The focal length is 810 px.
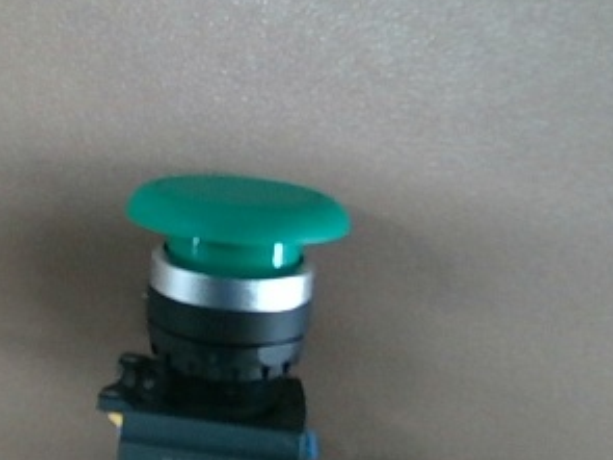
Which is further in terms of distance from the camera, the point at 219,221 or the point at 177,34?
the point at 177,34

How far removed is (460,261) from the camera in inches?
6.40

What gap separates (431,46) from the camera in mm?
157

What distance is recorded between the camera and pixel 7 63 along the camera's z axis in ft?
0.498

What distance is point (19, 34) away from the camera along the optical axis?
0.496 ft

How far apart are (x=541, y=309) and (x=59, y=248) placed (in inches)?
3.75

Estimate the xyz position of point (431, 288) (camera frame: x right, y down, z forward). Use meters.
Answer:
(0.024, 0.011, 0.163)

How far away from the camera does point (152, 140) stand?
0.511 ft

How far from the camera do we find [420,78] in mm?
157

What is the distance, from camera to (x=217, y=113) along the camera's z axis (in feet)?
0.511

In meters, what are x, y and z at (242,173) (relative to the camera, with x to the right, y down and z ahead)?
(-0.013, -0.011, 0.158)

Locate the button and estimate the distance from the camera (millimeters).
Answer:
[217,394], 136 millimeters

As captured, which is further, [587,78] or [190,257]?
[587,78]

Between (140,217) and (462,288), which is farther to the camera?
(462,288)

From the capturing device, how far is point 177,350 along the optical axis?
0.441ft

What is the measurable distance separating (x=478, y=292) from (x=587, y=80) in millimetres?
45

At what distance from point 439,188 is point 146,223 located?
6.0 cm

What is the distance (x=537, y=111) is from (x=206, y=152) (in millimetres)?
63
